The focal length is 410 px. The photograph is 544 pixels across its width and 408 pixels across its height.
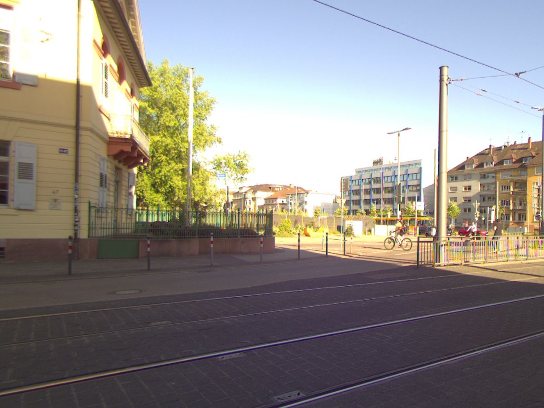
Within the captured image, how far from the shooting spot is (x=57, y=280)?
1024cm

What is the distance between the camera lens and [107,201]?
1801 cm

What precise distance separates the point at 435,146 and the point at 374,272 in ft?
17.2

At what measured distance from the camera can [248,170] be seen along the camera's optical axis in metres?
62.3

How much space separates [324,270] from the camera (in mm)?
11729

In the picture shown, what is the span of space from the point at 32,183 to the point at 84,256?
2.70 m

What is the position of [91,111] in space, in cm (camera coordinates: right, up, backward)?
(-625, 308, -1549)

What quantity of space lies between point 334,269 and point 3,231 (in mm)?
10327

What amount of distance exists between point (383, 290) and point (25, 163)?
39.1 feet

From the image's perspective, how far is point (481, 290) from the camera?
789 centimetres

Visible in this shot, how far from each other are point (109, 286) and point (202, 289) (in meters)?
2.38

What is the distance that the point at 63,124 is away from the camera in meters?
14.6

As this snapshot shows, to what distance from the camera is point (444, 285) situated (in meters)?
8.72

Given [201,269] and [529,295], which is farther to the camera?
[201,269]

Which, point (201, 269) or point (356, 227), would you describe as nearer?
point (201, 269)

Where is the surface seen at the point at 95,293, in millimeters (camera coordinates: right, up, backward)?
(-3350, -1661, -8321)

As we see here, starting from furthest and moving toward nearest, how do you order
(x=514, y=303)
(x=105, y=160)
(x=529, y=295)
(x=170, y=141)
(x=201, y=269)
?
(x=170, y=141) > (x=105, y=160) > (x=201, y=269) > (x=529, y=295) > (x=514, y=303)

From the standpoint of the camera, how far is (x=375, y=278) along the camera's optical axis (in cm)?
954

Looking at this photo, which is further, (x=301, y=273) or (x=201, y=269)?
(x=201, y=269)

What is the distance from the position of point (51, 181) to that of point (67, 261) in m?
2.67

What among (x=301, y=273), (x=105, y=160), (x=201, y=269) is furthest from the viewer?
(x=105, y=160)

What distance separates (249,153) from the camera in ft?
202

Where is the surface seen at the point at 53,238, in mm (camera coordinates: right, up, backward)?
(-7065, -1111, -14392)
